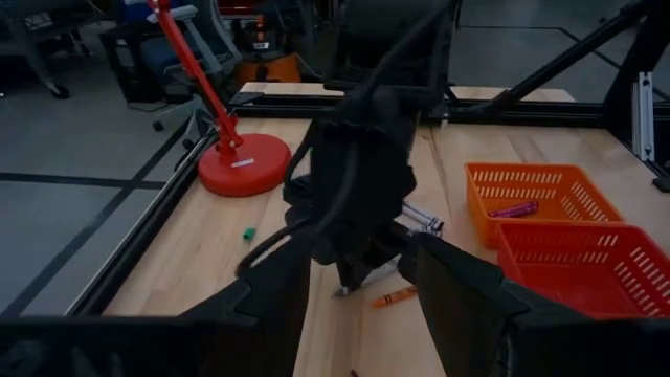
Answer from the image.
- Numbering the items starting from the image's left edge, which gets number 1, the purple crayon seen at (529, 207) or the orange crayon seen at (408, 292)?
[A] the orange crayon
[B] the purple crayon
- A
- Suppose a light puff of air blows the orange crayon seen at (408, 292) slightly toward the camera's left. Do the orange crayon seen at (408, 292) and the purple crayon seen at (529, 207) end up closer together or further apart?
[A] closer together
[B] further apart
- B
